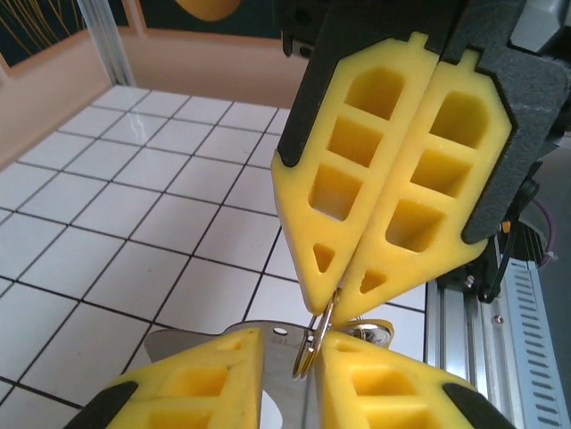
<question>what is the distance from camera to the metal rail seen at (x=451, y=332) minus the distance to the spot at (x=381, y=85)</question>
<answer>30.9 centimetres.</answer>
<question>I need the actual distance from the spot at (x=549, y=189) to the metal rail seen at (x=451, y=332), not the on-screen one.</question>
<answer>32.4 centimetres.</answer>
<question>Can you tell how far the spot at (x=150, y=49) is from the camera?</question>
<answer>79.6 centimetres.</answer>
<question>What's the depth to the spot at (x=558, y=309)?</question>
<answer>40.6 centimetres.</answer>
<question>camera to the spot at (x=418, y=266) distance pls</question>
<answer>8.0 centimetres.</answer>
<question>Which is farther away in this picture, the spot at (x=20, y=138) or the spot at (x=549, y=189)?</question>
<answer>The spot at (x=20, y=138).</answer>
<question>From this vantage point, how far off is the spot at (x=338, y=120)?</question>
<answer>8.0 centimetres.</answer>
